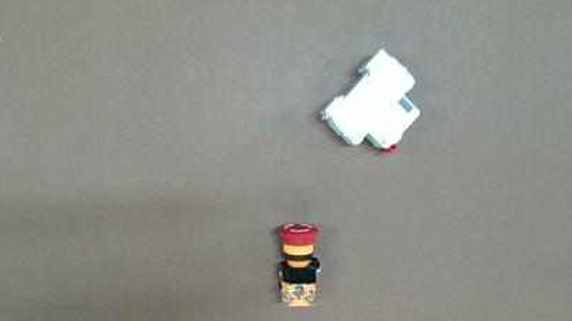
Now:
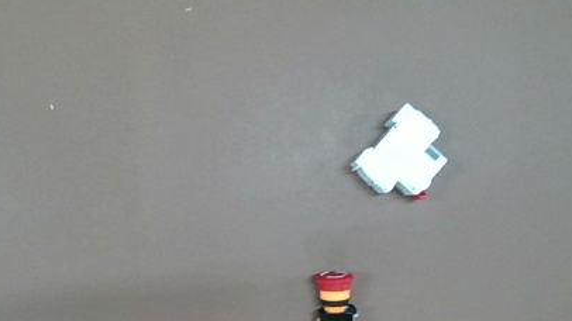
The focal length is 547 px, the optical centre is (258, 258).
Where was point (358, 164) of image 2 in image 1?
[328, 113]
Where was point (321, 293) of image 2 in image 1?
[285, 247]
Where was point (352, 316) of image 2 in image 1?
[316, 270]
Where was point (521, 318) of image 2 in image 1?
[484, 276]
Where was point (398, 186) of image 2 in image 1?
[368, 138]
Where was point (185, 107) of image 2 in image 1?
[144, 43]
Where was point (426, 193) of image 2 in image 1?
[396, 147]
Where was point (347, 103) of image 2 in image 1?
[319, 45]
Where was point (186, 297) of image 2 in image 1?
[146, 247]
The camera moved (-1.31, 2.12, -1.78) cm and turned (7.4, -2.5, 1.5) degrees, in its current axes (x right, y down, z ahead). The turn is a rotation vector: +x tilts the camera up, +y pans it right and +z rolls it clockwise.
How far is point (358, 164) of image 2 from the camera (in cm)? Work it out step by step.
Match in image 1: (328, 113)
Lens distortion: small
Without the rotation = (328, 113) rotated by (-7.4, 2.5, -1.5) degrees = (347, 184)
Shift in y = 184 - 164 = 20 px
Pixels from centre = 184 - 258 = -74 px
Depth = (focal length * move down - pixels from centre * move ahead) / shift = (547 * 2.12 - (-74) * (-1.78)) / 20 = (1159.64 - 131.72) / 20 = 1027.92 / 20 = 51.4 cm
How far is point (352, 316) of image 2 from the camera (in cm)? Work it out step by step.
Match in image 1: (316, 270)
Lens distortion: small
Without the rotation = (316, 270) rotated by (-7.4, 2.5, -1.5) degrees = (342, 340)
Shift in y = 340 - 316 = 24 px
Pixels from centre = 340 - 258 = 82 px
Depth = (focal length * move down - pixels from centre * move ahead) / shift = (547 * 2.12 - 82 * (-1.78)) / 24 = (1159.64 - (-145.96)) / 24 = 1305.6 / 24 = 54.4 cm
